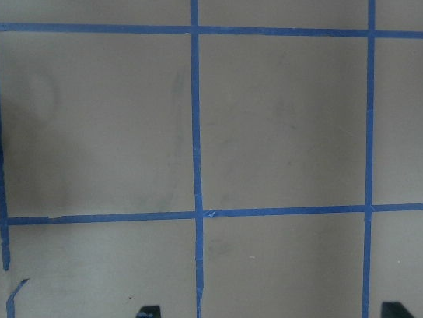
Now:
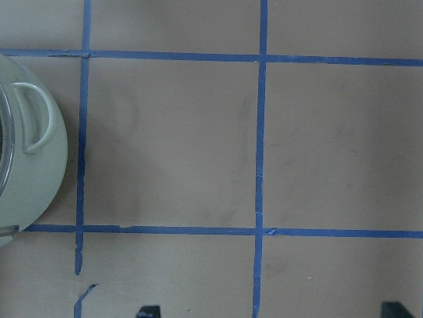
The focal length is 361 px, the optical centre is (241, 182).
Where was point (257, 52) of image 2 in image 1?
[188, 23]
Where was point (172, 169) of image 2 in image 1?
[102, 153]
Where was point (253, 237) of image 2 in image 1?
[193, 220]
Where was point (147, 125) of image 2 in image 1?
[70, 106]
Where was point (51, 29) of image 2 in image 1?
out of view
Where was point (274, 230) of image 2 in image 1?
[215, 212]
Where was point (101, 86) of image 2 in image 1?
[14, 63]
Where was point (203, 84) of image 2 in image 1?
[130, 59]
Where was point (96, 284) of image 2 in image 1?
[27, 279]
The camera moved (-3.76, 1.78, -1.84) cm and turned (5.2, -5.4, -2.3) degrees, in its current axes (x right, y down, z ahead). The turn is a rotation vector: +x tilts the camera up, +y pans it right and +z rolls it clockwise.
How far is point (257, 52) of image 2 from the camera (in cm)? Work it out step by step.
Match in image 1: (188, 23)
Lens distortion: small
With the camera's turn undone = (188, 23) rotated by (-5.2, 5.4, 2.3) degrees = (229, 61)
Parallax in x = 229 - 257 = -28 px
Pixels from centre = 229 - 241 = -12 px
Depth = (focal length * move right - pixels from centre * move ahead) / parallax = (361 * (-3.76) - (-12) * (-1.84)) / (-28) = (-1357.36 - 22.08) / (-28) = -1379.44 / (-28) = 49.3 cm
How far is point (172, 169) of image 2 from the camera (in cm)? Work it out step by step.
Match in image 1: (102, 153)
Lens distortion: small
With the camera's turn undone = (102, 153) rotated by (-5.2, 5.4, 2.3) degrees = (141, 182)
Parallax in x = 141 - 172 = -31 px
Pixels from centre = 141 - 241 = -100 px
Depth = (focal length * move right - pixels from centre * move ahead) / parallax = (361 * (-3.76) - (-100) * (-1.84)) / (-31) = (-1357.36 - 184) / (-31) = -1541.36 / (-31) = 49.7 cm
